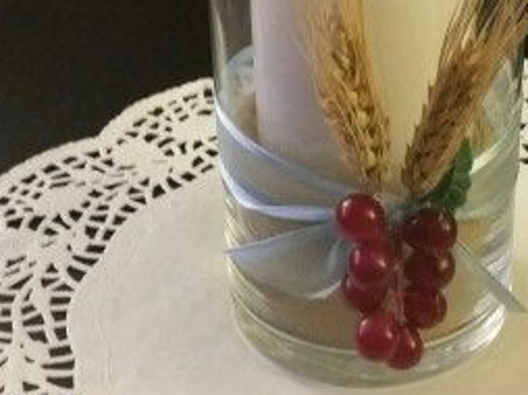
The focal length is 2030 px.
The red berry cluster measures 3.2 cm across.
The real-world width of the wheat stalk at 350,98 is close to 1.6 cm.
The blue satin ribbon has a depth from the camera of 61.6 cm.
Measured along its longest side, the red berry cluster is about 5.0 cm.
